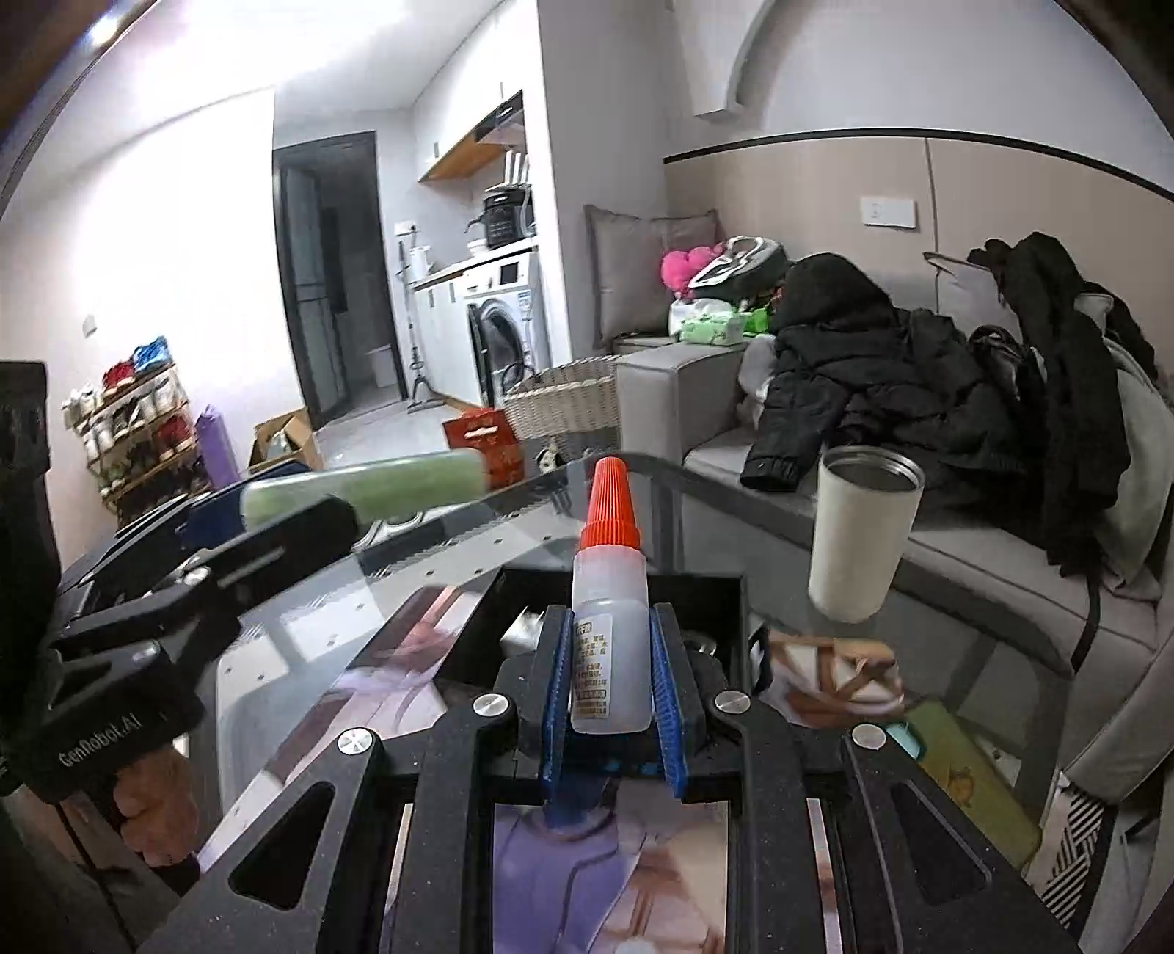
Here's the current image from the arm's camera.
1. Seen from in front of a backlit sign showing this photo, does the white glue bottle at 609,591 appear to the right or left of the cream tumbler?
Left.
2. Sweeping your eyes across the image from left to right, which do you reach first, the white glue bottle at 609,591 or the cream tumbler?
The white glue bottle.
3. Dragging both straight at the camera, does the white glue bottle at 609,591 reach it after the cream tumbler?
No.
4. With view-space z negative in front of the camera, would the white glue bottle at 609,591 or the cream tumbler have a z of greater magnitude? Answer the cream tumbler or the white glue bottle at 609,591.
The cream tumbler.
